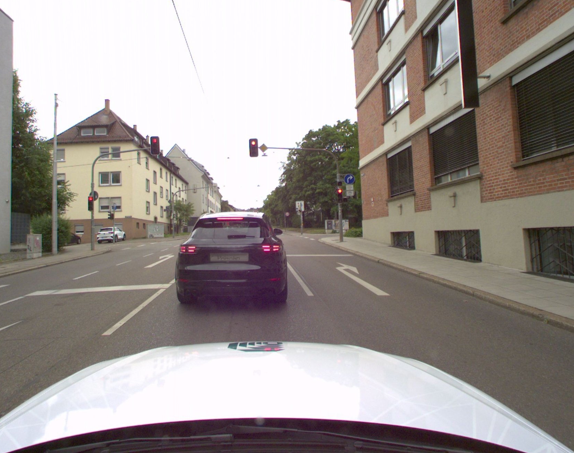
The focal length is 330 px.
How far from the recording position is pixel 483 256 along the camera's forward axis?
10092 mm

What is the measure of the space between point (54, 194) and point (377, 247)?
1620cm

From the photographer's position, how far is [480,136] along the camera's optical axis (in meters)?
10.0

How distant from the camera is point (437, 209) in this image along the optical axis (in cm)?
1231

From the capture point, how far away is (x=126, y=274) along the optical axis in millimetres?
9336

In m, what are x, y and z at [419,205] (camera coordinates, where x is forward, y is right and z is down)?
(13.69, 5.05, -0.82)

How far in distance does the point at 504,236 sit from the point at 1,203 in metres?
21.3

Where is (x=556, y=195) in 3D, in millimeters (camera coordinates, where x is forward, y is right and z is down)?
(7743, 5626, -675)

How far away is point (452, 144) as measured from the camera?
38.1 ft

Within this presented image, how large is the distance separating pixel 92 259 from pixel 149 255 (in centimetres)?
253

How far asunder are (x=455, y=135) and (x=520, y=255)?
440cm

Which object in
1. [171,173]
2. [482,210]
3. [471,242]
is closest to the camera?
[482,210]

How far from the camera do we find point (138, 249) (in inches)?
785

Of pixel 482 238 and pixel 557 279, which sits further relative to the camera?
pixel 482 238

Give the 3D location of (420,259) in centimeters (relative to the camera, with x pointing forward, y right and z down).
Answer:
(1120, 413, 102)

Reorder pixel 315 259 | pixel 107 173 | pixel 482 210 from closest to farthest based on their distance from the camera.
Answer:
pixel 482 210, pixel 315 259, pixel 107 173

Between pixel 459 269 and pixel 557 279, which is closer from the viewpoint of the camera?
pixel 557 279

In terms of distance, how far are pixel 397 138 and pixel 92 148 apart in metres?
34.0

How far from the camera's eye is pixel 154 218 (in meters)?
43.7

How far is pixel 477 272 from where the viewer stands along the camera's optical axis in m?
8.62

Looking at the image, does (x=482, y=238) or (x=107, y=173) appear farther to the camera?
(x=107, y=173)

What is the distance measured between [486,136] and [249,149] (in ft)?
40.1

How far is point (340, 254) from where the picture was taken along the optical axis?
1444 centimetres
